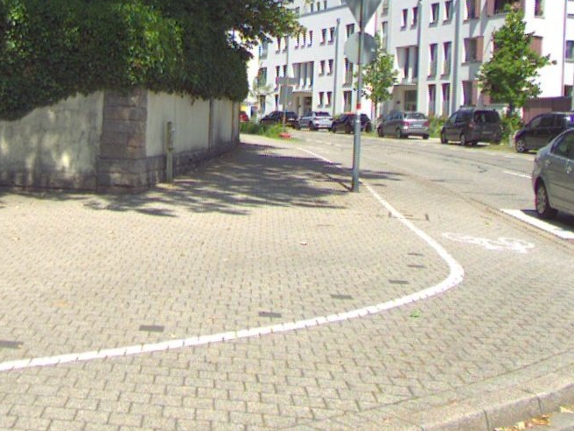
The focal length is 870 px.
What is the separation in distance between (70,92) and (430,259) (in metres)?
7.12

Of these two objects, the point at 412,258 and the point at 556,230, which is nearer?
the point at 412,258

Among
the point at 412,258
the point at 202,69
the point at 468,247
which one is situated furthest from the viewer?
the point at 202,69

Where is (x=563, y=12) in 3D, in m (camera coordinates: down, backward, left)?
(-12.91, -62.00, -17.51)

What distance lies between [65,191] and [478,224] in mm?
6227

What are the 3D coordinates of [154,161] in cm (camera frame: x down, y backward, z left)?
(-88, -1527, 229)

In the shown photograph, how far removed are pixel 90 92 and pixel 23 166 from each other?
166 centimetres

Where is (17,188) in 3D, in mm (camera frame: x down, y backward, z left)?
(-375, -14017, 4432)

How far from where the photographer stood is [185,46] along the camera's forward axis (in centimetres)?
1609

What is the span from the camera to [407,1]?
228 feet

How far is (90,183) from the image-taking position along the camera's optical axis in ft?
46.5

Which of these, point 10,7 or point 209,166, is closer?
point 10,7

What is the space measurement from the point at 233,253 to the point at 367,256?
1.45 metres

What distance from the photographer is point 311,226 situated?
11.8m

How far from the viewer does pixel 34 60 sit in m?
13.8

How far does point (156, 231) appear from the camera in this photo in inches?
407

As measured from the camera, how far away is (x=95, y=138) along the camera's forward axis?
558 inches

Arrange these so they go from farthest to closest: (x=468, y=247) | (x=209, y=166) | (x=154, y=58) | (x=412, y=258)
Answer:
1. (x=209, y=166)
2. (x=154, y=58)
3. (x=468, y=247)
4. (x=412, y=258)

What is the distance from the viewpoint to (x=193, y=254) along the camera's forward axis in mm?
8786

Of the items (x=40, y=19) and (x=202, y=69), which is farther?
(x=202, y=69)

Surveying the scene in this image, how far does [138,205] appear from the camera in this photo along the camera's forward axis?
496 inches

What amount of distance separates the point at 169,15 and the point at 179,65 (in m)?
1.11

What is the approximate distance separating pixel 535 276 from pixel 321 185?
27.1 feet
